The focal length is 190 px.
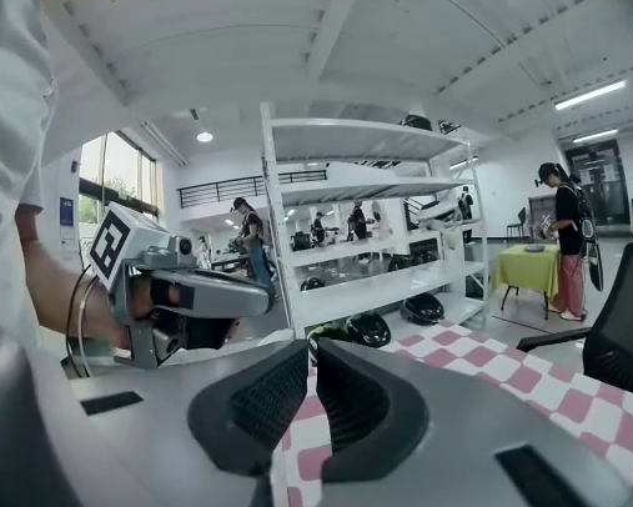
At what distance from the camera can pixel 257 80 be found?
1420 millimetres

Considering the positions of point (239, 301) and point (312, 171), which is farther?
point (312, 171)

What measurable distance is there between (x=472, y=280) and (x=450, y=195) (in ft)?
3.839

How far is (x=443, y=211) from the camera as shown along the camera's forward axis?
1444 mm

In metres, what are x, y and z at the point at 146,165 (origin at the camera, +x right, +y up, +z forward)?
(-5.629, 2.908, 4.600)

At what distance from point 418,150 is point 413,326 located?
1757mm

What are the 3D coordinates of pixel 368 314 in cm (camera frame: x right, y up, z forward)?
(45.0, -52.0, 155.8)

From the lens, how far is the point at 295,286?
1065 mm

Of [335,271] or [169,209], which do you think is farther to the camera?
[169,209]

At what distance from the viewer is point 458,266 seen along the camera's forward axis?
1.671 m

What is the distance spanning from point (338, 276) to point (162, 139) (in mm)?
6543

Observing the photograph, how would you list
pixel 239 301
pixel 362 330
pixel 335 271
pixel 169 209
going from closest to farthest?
1. pixel 239 301
2. pixel 362 330
3. pixel 335 271
4. pixel 169 209

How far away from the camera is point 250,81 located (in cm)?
140.4

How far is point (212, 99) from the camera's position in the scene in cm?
134.8

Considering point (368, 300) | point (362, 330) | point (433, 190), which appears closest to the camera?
point (368, 300)

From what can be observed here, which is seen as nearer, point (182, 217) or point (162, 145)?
point (162, 145)

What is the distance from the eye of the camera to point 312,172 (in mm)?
6653

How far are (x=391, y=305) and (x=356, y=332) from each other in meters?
0.771

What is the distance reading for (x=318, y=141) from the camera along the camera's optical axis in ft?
4.316

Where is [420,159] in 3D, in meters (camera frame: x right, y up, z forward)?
(1.272, 1.142, 2.006)

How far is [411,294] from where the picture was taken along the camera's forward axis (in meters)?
1.284

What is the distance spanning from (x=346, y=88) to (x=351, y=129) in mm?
1077

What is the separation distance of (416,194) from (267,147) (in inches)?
67.74
